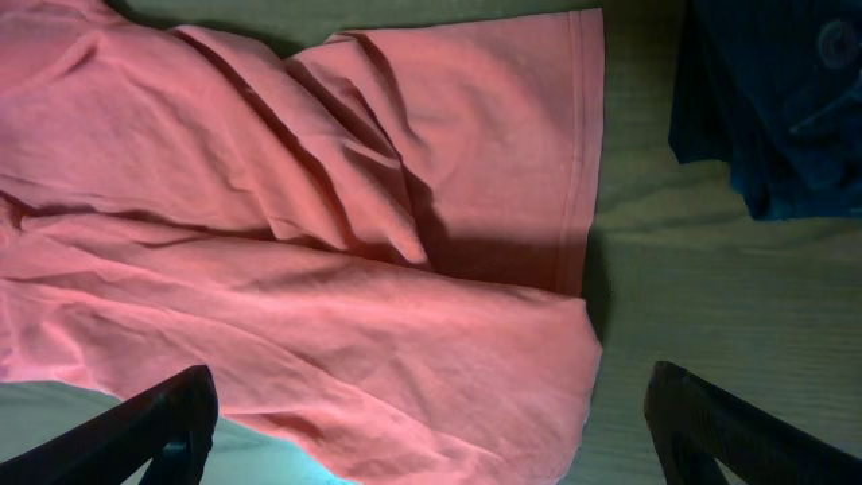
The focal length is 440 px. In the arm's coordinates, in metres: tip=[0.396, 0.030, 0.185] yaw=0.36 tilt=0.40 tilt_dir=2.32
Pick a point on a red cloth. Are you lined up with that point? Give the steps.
Red cloth: pixel (298, 221)
Spot straight below the gripper: (473, 285)
Error right in the picture ≈ -0.119 m
Error up in the picture ≈ 0.036 m
Picture right, in the arm's axes = (cos(yaw), sin(yaw)) = (cos(0.36), sin(0.36)) = (0.936, 0.352)
Picture up, in the arm's axes = (-sin(yaw), cos(yaw)) = (-0.352, 0.936)
Move = error right × picture right + error up × picture up = -0.119 × (0.936, 0.352) + 0.036 × (-0.352, 0.936) = (-0.124, -0.008) m
New position = tip + move = (0.396, 0.030) + (-0.124, -0.008) = (0.272, 0.022) m
Length of the move = √((-0.124)² + (-0.008)²) = 0.124 m
Lined up (within 0.02 m)? 0.124 ≥ 0.02, so no
